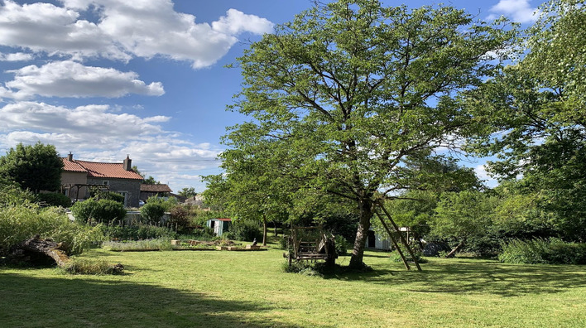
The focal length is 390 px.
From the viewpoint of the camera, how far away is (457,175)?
42.0 feet

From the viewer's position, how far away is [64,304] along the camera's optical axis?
6.48 metres

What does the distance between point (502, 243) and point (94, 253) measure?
21626 millimetres

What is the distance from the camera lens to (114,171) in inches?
1958

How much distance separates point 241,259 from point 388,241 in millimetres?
17418

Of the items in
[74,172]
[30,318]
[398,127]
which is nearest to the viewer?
[30,318]

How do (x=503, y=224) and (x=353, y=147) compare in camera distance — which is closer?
(x=353, y=147)

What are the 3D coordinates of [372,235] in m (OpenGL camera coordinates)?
(7.14, -6.40, -35.12)

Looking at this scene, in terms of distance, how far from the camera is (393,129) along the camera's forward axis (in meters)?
12.1

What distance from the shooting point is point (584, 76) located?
11.6 meters

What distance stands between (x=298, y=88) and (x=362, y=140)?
4.20 meters

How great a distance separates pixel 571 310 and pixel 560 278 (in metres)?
6.41

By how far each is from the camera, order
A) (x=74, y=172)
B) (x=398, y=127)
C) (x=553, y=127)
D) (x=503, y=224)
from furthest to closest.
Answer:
(x=74, y=172) > (x=503, y=224) > (x=553, y=127) > (x=398, y=127)

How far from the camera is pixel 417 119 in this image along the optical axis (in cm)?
1186

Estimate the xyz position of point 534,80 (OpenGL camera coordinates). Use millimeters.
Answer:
(10399, 3585, -17034)

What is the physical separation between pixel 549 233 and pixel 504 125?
13.8 metres

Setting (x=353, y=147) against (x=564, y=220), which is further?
(x=564, y=220)

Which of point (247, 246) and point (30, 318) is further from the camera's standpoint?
point (247, 246)

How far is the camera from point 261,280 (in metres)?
11.0

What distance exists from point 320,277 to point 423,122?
5.87 metres

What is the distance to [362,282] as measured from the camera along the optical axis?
1208 cm

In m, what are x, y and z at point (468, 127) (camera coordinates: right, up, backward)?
(5.61, 1.17, -12.58)

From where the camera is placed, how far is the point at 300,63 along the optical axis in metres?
15.1
